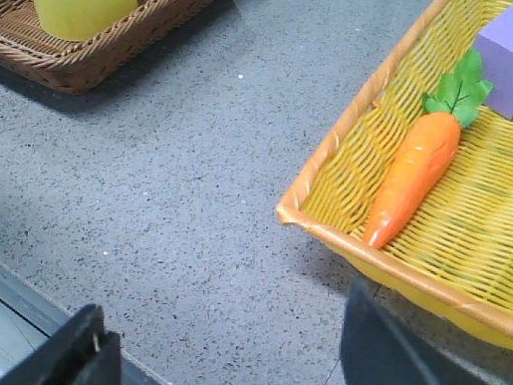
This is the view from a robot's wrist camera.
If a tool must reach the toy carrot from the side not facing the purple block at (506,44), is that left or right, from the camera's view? left
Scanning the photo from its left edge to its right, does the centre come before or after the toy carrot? before
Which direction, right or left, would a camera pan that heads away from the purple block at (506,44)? left
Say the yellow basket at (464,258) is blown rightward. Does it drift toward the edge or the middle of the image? the edge
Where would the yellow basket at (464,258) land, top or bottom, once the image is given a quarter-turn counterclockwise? top
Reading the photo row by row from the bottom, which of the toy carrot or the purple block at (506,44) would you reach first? the toy carrot
